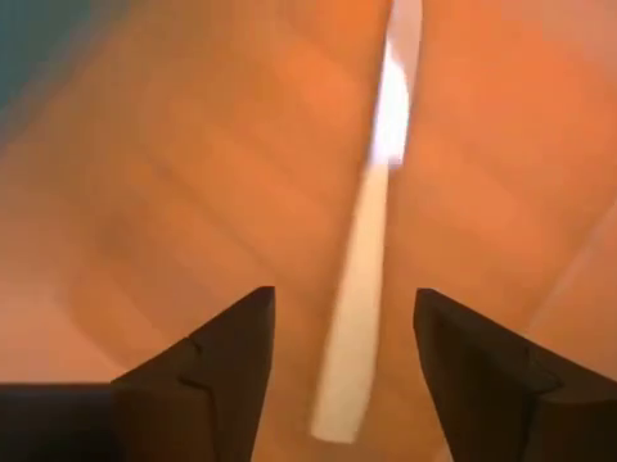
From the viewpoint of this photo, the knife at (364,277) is 0.17 meters away.
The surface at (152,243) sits 0.18 meters from the camera.
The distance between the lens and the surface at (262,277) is 0.18 meters.
